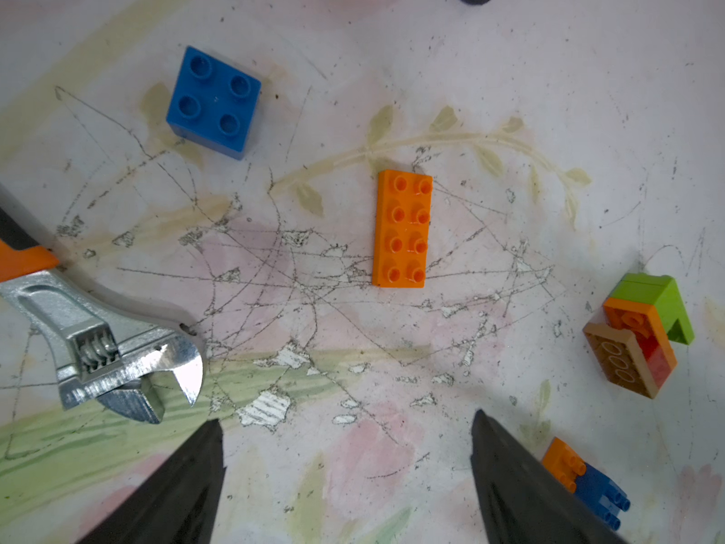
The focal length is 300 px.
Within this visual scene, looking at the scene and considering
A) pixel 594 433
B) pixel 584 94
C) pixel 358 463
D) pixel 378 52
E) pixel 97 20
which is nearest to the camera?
pixel 97 20

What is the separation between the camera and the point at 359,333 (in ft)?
0.612

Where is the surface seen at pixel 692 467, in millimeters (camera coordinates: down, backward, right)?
(200, -357, 361)

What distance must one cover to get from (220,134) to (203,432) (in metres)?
0.109

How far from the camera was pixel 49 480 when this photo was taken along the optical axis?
134 mm

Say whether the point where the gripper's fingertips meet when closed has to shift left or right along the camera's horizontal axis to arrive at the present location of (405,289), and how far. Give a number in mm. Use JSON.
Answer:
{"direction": "right", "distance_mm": 31}

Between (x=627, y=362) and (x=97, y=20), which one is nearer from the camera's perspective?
(x=97, y=20)

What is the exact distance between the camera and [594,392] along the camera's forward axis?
0.279 meters

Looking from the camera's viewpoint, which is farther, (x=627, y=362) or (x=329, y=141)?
(x=627, y=362)

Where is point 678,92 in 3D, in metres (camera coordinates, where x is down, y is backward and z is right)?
(-0.149, -0.280, 0.279)

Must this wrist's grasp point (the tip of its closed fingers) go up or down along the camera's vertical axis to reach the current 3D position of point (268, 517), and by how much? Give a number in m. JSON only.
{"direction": "down", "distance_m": 0.084}

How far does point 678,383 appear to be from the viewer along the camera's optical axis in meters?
0.330

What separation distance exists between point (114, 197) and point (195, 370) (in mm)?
82

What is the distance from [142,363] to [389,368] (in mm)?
133

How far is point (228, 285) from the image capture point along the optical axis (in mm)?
155

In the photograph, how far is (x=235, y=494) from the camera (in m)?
0.168

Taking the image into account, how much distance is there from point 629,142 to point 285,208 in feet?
0.951

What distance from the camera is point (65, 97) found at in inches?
4.80

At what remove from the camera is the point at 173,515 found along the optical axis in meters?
0.068

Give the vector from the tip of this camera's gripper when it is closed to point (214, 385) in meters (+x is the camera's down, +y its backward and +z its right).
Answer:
(0.007, -0.061, -0.074)

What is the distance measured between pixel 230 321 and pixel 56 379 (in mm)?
76

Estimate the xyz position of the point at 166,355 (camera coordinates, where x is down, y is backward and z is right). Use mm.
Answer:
(35, -136, -90)

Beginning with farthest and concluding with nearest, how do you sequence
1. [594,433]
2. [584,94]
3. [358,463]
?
1. [594,433]
2. [584,94]
3. [358,463]

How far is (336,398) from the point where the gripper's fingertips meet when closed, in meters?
0.093

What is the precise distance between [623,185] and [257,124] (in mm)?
294

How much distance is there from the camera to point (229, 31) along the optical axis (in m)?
0.142

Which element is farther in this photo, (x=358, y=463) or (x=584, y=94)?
(x=584, y=94)
